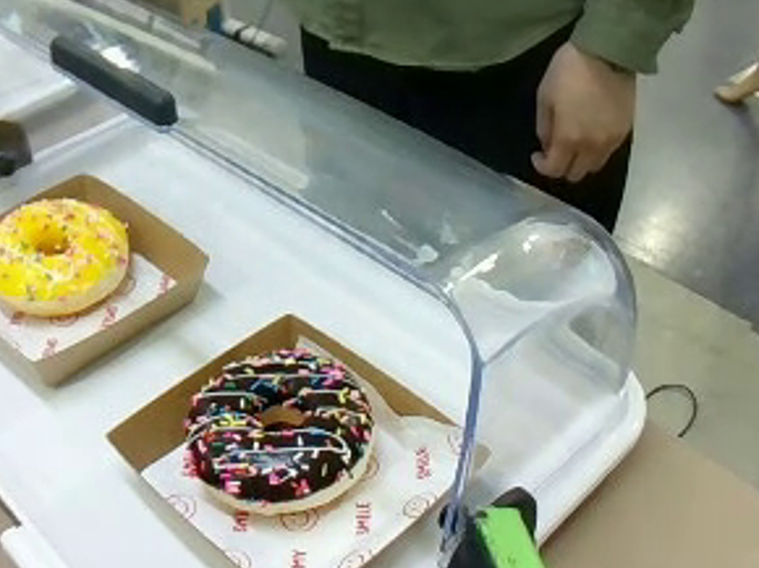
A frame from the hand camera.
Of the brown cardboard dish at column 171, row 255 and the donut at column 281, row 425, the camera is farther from the brown cardboard dish.
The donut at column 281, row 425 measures 0.091 m across.
